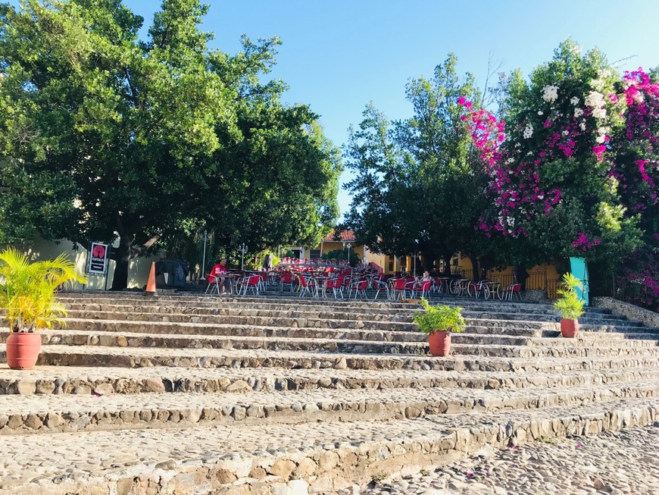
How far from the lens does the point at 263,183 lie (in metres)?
13.4

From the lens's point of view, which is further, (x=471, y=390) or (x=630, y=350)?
(x=630, y=350)

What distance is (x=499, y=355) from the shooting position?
24.0 ft

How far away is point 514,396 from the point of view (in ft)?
17.1

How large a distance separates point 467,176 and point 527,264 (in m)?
3.80

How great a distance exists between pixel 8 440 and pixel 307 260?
93.8ft

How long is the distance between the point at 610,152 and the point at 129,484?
46.5 feet

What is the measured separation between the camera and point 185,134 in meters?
11.5

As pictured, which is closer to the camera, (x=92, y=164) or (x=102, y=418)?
(x=102, y=418)

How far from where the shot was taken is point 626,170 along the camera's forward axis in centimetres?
1278

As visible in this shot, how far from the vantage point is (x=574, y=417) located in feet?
15.5

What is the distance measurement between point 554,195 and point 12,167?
14239 mm

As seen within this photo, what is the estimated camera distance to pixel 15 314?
5047 millimetres

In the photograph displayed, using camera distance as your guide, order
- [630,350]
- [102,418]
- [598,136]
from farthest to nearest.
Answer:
[598,136], [630,350], [102,418]

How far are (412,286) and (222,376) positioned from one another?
951cm

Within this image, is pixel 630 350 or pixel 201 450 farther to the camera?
pixel 630 350

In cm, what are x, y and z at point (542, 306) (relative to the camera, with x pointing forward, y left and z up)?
(1205, -566, -157)

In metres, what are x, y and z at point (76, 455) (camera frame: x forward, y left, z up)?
(3.03, 1.69, -1.38)

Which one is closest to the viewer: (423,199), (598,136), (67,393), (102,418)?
(102,418)

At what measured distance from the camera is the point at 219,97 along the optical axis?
11898 millimetres

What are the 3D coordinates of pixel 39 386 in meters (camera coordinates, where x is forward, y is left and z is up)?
(4.36, 2.79, -1.33)

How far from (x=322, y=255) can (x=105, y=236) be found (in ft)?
75.4

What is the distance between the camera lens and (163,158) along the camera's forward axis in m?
13.1
